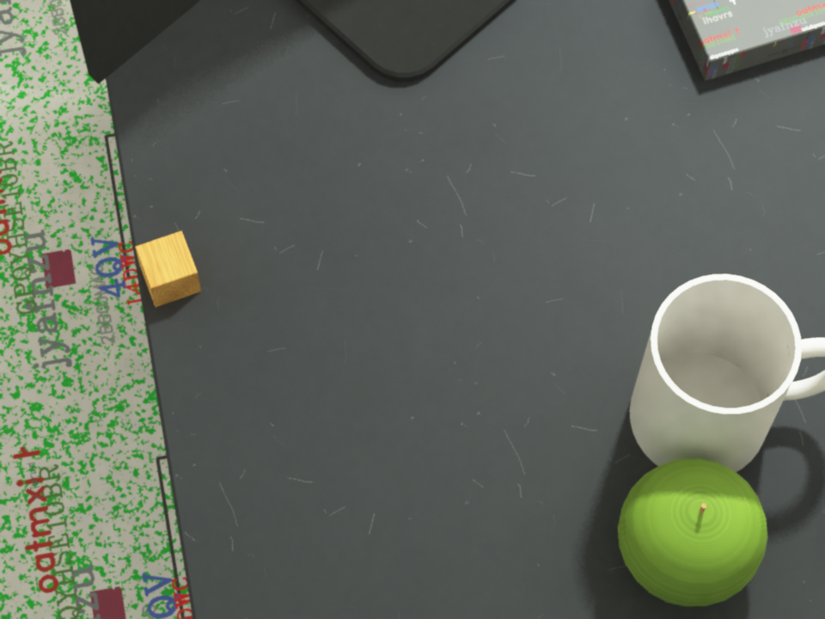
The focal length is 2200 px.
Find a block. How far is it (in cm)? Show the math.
Location: (168, 268)
Edges: (158, 239), (178, 298)
Size in pixels = √((178 − 158)² + (298 − 239)²) = 62 px
Real size ≈ 3.7 cm
Distance = focal length × real size / size in pixels = 2200 × 3.7 / 62 = 131.3 cm
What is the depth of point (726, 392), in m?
1.258
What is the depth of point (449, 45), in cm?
133.6
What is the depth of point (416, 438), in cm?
124.9
